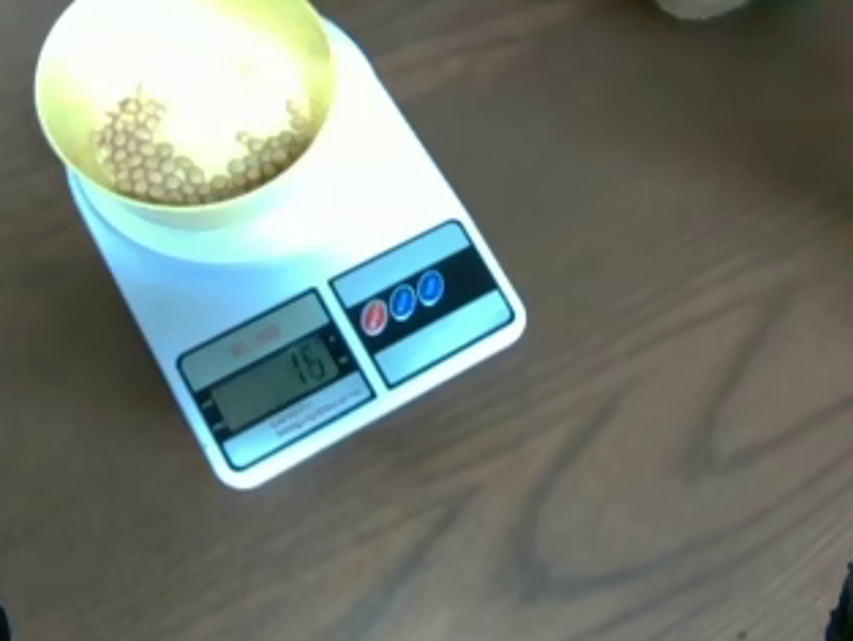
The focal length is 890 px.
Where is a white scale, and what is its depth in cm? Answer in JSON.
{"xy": [317, 309], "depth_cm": 38.3}
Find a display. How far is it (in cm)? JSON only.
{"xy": [298, 369], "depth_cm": 37.6}
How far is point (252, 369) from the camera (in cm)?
37.2
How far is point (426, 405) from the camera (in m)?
0.393
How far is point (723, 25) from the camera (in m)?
0.492
